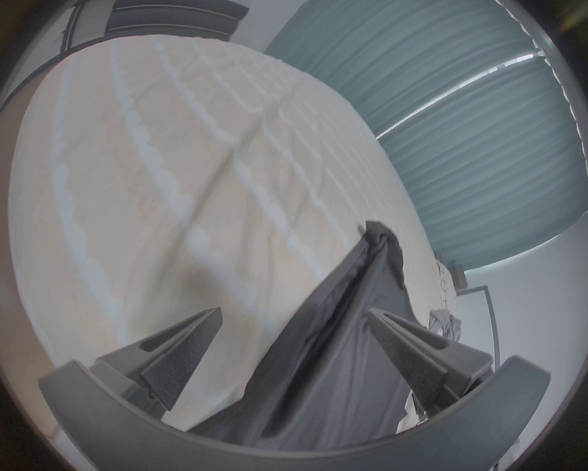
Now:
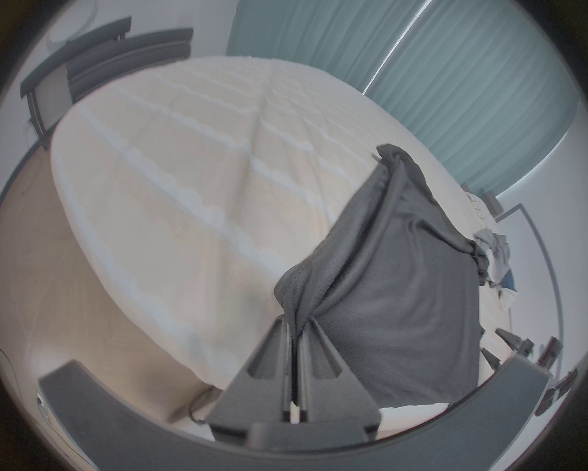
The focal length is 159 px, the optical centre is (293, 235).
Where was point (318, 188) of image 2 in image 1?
[267, 286]
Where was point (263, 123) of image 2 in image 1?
[237, 162]
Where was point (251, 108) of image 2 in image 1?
[234, 132]
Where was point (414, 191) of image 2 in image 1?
[387, 275]
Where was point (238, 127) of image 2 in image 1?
[198, 163]
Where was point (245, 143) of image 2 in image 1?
[193, 197]
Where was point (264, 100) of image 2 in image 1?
[259, 123]
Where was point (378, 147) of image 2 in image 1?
[368, 222]
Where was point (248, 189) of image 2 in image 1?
[171, 283]
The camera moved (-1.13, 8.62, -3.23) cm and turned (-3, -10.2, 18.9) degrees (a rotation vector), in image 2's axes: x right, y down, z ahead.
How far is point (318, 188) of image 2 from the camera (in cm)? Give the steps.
In image 1: (267, 286)
Lens distortion: small
With the camera's turn undone = (267, 286) rotated by (3, 10.2, -18.9) degrees = (311, 278)
Parallax in y = 278 - 188 = 90 px
Pixels from centre = 278 - 235 = 43 px
Depth = (focal length * move down - pixels from centre * move ahead) / parallax = (159 * 8.62 - 43 * (-3.23)) / 90 = (1370.58 - (-138.89)) / 90 = 1509.47 / 90 = 16.8 cm
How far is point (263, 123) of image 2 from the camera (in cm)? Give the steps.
In image 1: (237, 162)
Lens distortion: too large to triangulate
Depth: about 18.3 cm
